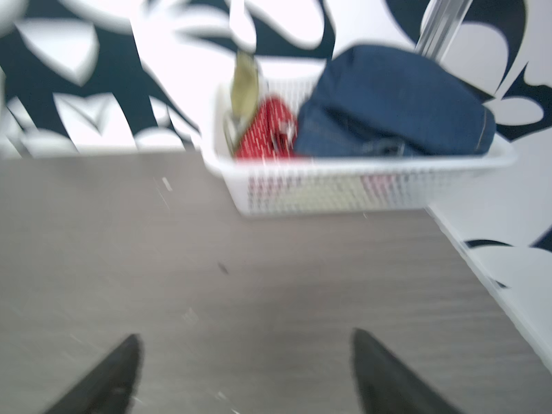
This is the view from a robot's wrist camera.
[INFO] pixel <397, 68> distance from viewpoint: 0.318 metres
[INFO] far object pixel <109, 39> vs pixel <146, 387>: pixel <109, 39>
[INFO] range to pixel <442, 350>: 0.234 metres
